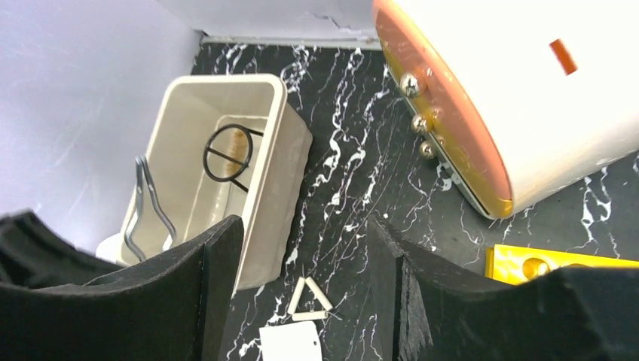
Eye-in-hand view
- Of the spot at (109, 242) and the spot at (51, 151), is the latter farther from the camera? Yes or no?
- No.
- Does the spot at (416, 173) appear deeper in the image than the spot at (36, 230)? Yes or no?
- Yes.
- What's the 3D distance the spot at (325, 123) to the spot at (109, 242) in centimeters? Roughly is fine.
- 52 cm.
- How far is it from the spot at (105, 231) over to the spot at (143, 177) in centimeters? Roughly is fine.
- 31 cm.
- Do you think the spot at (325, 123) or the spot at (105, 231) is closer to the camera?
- The spot at (325, 123).
